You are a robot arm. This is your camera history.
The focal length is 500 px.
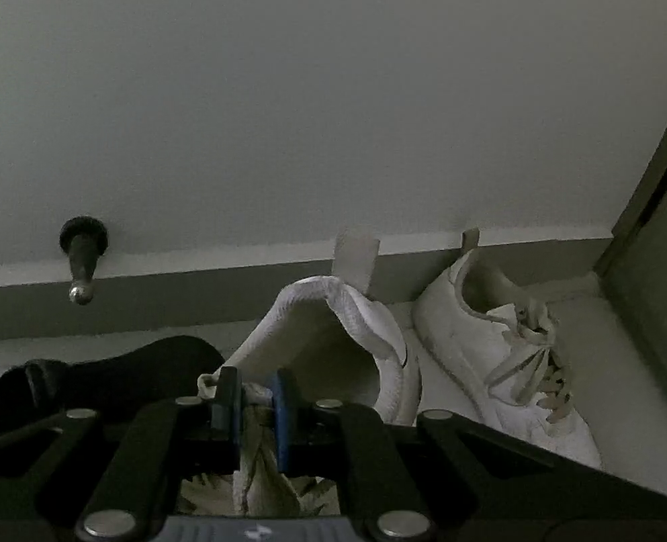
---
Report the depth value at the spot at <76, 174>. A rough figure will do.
About 33cm
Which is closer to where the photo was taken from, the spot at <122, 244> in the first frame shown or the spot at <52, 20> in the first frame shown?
The spot at <52, 20> in the first frame shown
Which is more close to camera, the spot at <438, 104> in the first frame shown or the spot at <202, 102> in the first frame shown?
The spot at <202, 102> in the first frame shown
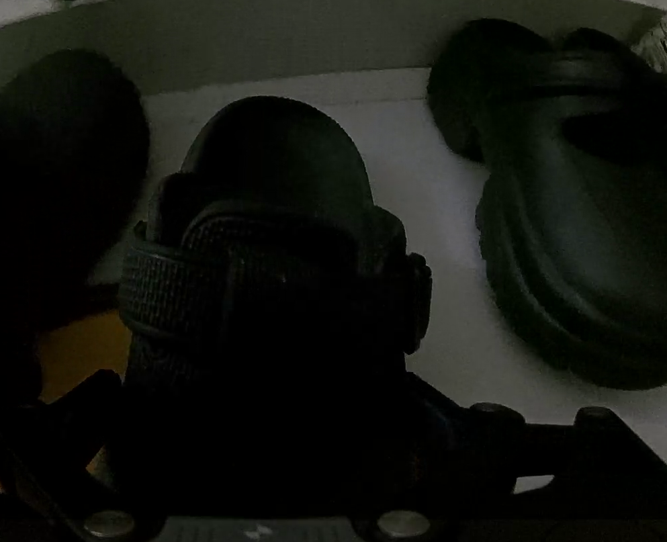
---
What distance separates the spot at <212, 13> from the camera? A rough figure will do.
About 26cm
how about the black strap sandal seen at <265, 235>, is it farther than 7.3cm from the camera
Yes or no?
Yes
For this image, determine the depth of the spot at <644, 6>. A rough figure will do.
About 32cm
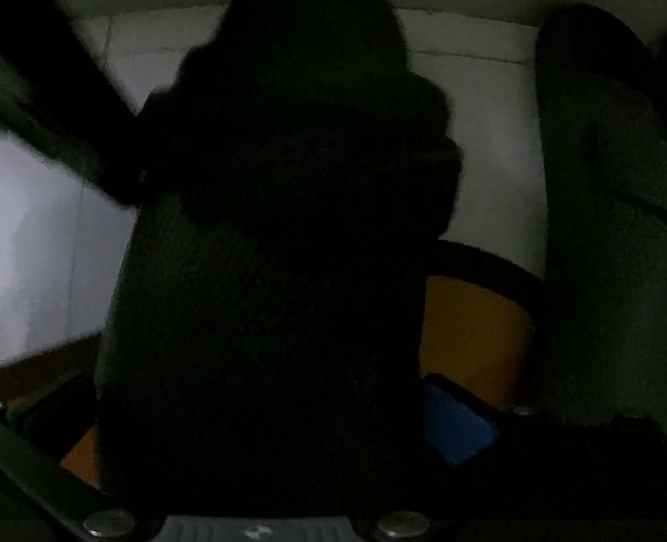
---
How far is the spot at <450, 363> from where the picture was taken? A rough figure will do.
About 21cm
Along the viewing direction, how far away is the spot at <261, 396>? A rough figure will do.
About 12cm
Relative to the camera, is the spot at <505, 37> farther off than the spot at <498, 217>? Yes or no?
Yes
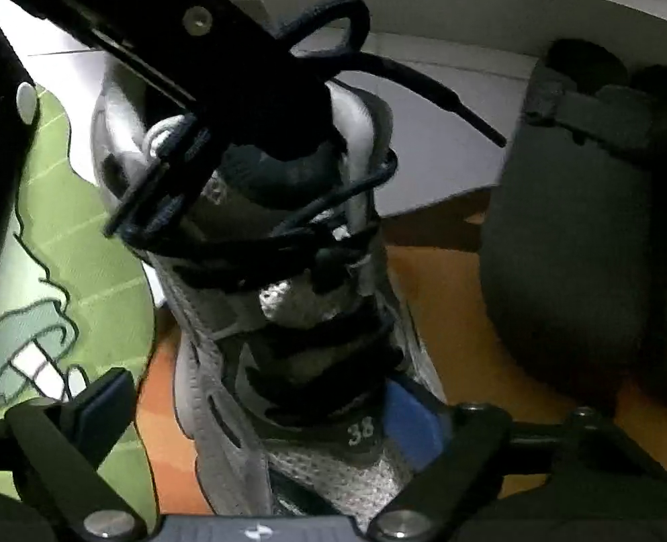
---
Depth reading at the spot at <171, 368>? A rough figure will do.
About 28cm
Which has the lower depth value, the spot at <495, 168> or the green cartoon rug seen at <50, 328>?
The green cartoon rug seen at <50, 328>
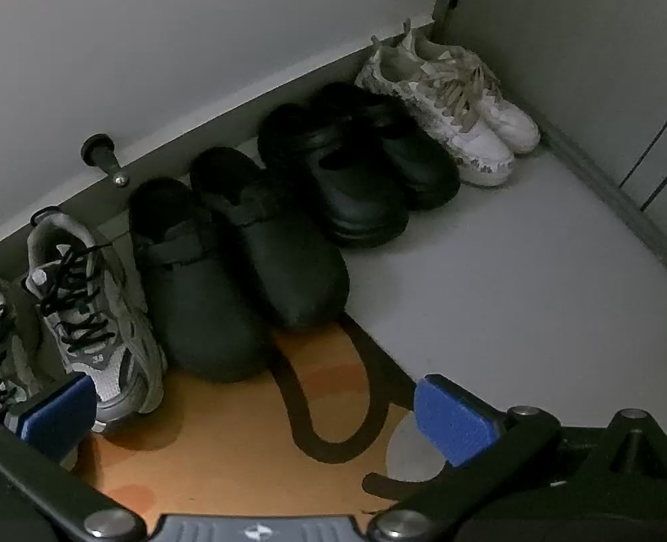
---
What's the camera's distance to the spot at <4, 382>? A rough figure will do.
About 38cm
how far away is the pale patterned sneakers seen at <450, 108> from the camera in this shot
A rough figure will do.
About 69cm
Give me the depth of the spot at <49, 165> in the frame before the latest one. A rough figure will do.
About 34cm
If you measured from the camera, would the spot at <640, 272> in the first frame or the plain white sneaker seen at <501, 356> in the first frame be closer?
The plain white sneaker seen at <501, 356> in the first frame
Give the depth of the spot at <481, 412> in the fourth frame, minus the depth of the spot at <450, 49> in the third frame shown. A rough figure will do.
-17cm
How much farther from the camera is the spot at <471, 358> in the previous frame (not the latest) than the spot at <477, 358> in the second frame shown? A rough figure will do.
5cm
